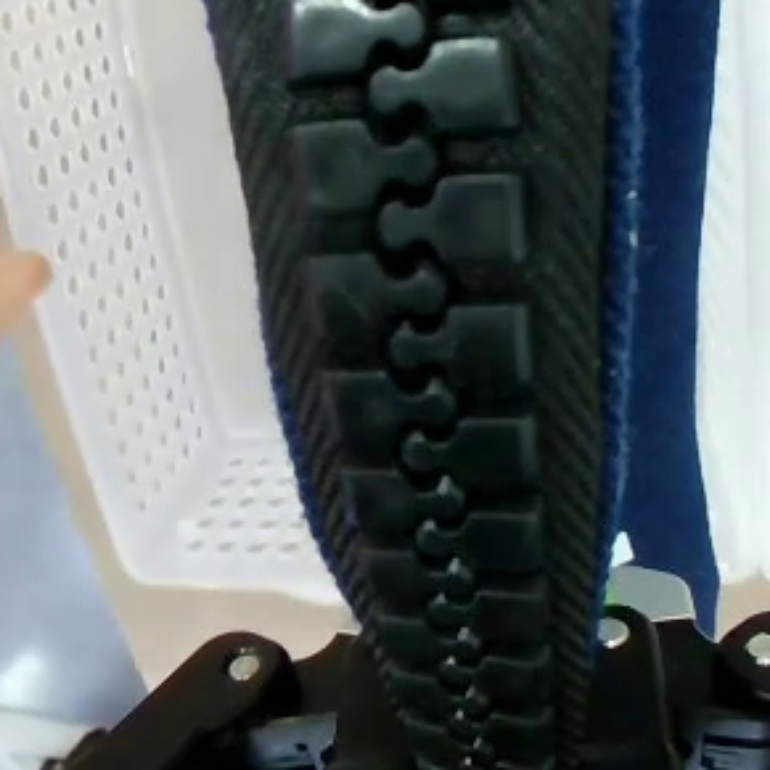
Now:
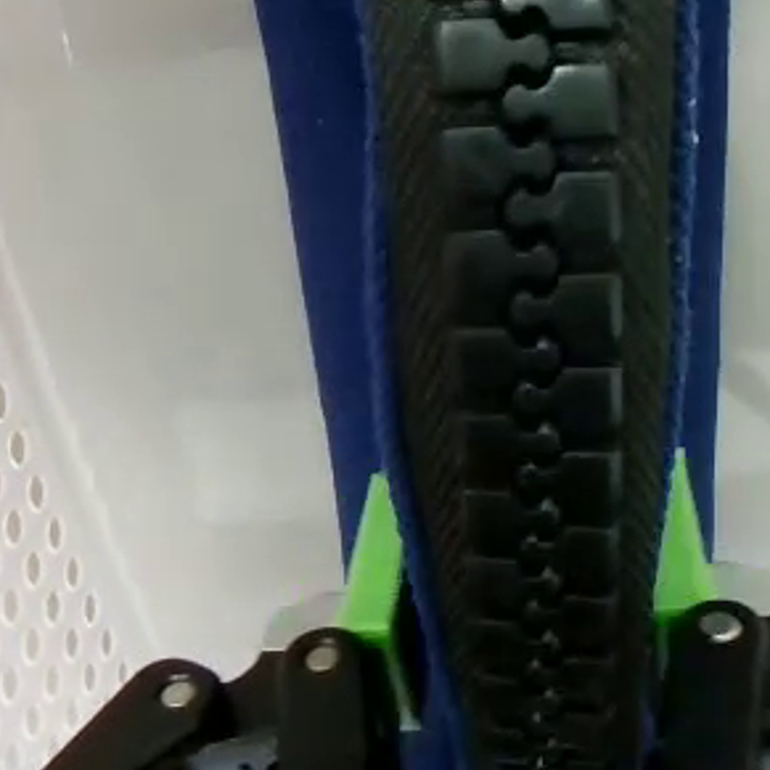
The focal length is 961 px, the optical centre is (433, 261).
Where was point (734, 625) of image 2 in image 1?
on the gripper
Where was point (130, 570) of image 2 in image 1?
[195, 287]
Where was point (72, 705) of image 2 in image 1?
[146, 360]
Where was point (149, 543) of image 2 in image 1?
[209, 264]
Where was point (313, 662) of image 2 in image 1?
on the gripper
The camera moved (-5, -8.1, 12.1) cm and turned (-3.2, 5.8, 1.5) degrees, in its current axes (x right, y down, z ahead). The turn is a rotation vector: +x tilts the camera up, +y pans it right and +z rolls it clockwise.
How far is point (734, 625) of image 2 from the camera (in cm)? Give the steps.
In image 1: it moves with the camera, so can't triangulate
Depth by eye ≈ 9.7 cm
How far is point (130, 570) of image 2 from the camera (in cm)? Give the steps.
In image 1: (195, 287)
Lens distortion: too large to triangulate
Depth by eye ≈ 21.4 cm
